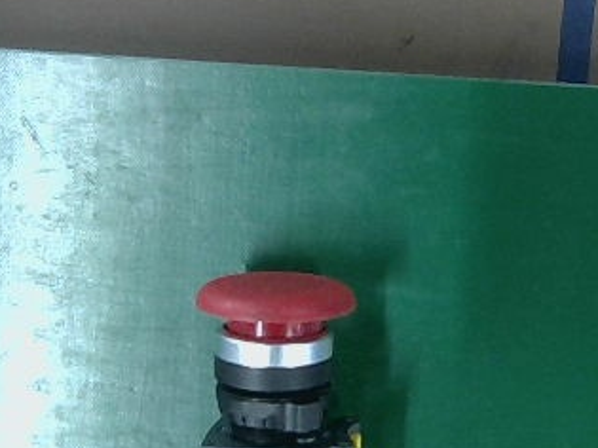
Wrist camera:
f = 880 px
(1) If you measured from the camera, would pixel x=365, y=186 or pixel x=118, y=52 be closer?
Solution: pixel x=365, y=186
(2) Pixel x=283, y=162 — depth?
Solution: 23.4 cm
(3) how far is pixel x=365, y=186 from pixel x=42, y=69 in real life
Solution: 9.2 cm
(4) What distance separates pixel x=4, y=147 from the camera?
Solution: 24.6 cm
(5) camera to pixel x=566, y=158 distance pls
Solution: 22.2 cm
